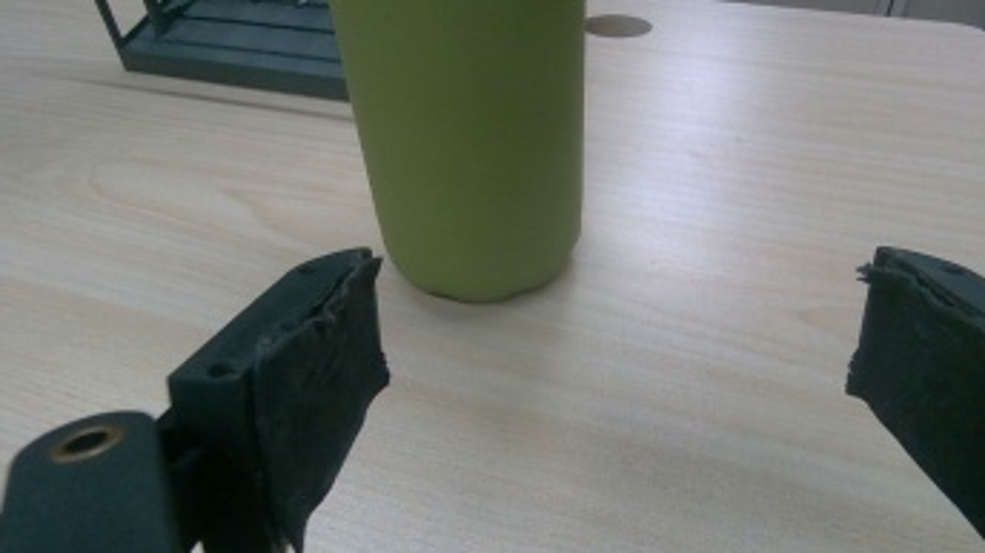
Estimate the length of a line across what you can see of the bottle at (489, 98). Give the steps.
Actual span ≈ 6.8 cm
Edges: (350, 98), (582, 98)
Span in pixels = 582 - 350 = 232 px
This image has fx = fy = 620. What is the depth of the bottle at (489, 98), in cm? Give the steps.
Distance from the camera = focal length · actual span / span in pixels = 620 · 6.8 / 232 = 18.2 cm
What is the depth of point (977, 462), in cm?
7.8
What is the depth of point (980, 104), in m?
0.345
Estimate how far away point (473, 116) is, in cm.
17.0
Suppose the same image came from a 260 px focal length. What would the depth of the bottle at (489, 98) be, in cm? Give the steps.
Distance from the camera = focal length · actual span / span in pixels = 260 · 6.8 / 232 = 7.6 cm
